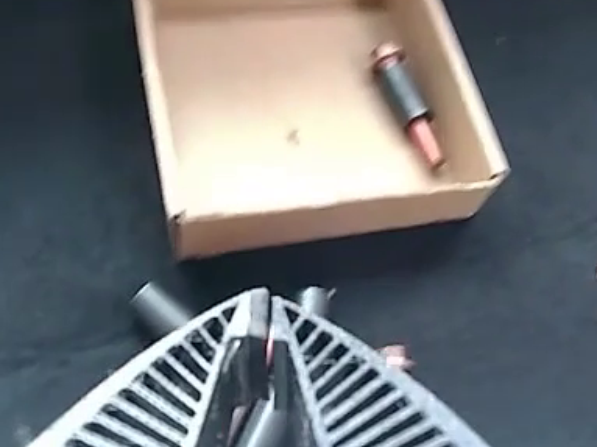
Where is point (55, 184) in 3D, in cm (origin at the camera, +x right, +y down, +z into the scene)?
(-11.3, -1.8, 33.4)

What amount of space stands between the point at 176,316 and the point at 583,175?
233mm

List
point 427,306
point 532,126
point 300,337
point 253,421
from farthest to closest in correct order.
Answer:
point 532,126 > point 427,306 > point 253,421 > point 300,337

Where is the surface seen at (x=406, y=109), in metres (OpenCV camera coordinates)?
(0.055, -0.058, 0.361)

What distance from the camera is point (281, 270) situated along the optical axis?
329 mm

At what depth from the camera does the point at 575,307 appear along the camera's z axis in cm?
34.3

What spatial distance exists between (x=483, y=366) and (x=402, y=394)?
236mm

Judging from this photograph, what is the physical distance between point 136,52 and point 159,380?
30.6 cm

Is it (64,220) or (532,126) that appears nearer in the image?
(64,220)

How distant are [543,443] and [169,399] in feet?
0.820

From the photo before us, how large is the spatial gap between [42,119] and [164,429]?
11.34 inches

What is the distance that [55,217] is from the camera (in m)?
0.326

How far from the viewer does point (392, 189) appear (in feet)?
1.139

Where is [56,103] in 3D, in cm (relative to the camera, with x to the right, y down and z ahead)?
(-12.0, -6.0, 35.7)

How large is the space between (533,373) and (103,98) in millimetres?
248

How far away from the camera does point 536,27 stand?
435 mm

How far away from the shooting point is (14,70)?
1.192 feet

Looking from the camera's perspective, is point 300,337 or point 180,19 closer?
point 300,337

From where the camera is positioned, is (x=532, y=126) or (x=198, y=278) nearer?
(x=198, y=278)

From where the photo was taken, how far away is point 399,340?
0.320m

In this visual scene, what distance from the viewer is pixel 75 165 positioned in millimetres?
341

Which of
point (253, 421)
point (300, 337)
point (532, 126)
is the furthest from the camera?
point (532, 126)

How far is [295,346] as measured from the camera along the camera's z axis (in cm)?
11.5
